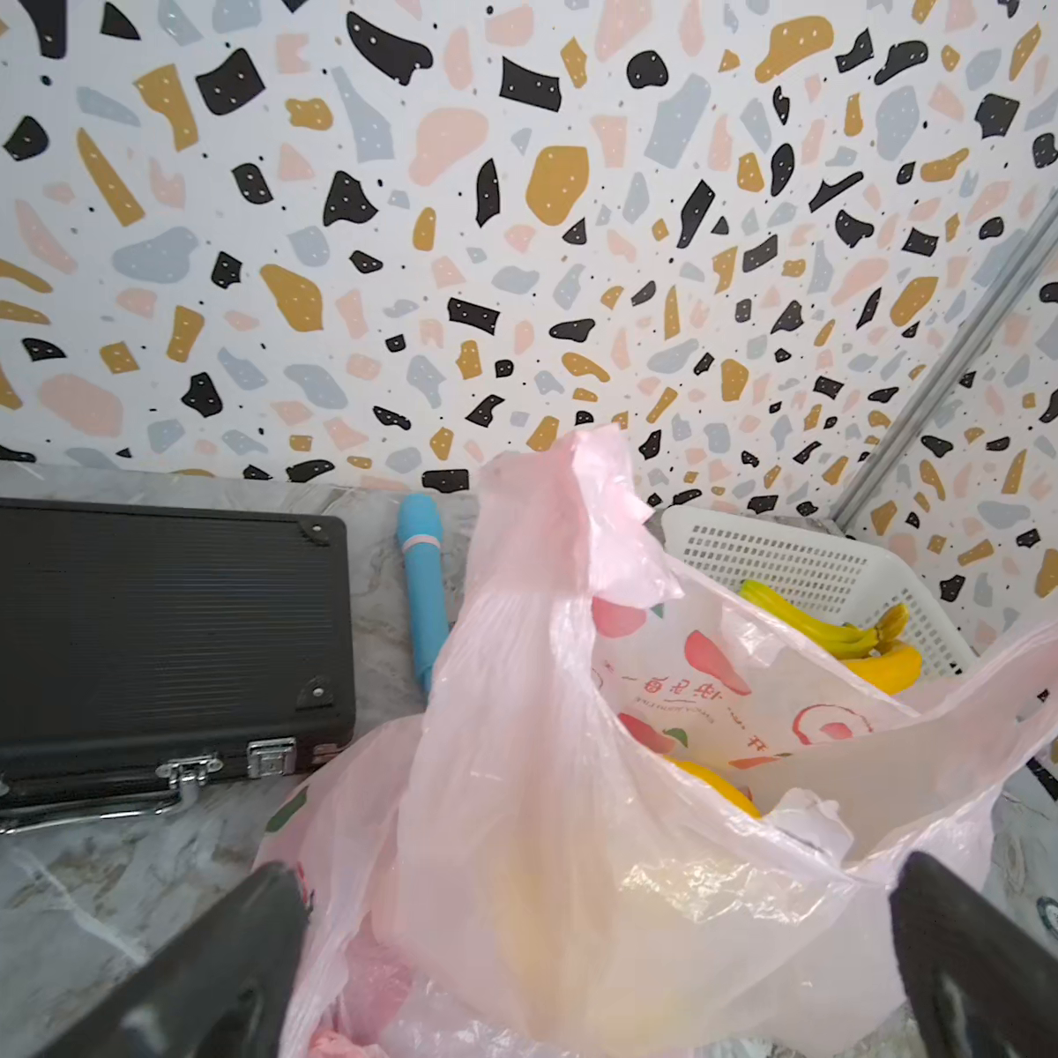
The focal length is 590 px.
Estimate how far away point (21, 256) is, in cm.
43.5
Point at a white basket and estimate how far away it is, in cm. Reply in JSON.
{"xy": [838, 578], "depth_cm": 74.2}
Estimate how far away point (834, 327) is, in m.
0.754
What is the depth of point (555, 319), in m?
0.620
